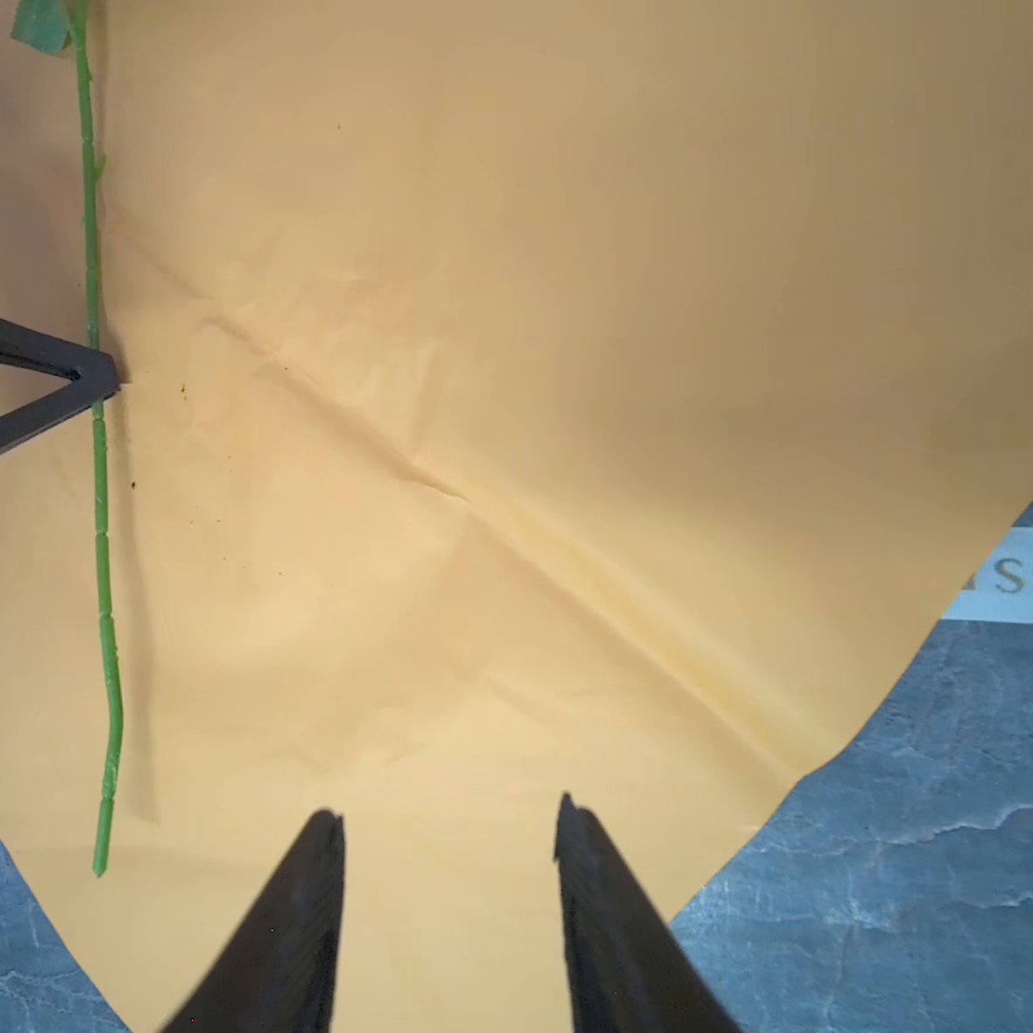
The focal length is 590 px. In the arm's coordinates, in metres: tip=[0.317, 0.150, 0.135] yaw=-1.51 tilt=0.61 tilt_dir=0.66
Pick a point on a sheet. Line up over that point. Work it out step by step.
Sheet: at (625, 326)
Spot straight below the gripper: (567, 667)
Error right in the picture ~ 0.021 m
Error up in the picture ~ 0.109 m
Picture right, in the arm's axes = (cos(yaw), sin(yaw)) = (cos(-1.51), sin(-1.51)) = (0.061, -0.998)
Picture up, in the arm's axes = (-sin(yaw), cos(yaw)) = (0.998, 0.061)
Move = error right * picture right + error up * picture up = 0.021 * (0.061, -0.998) + 0.109 * (0.998, 0.061) = (0.110, -0.014) m
Goal = tip + move = (0.317, 0.150) + (0.110, -0.014) = (0.427, 0.136) m
Distance to move = sqrt(0.110**2 + (-0.014)**2) = 0.111 m
Lined up already (within 0.02 m)? 0.111 >= 0.02, so no
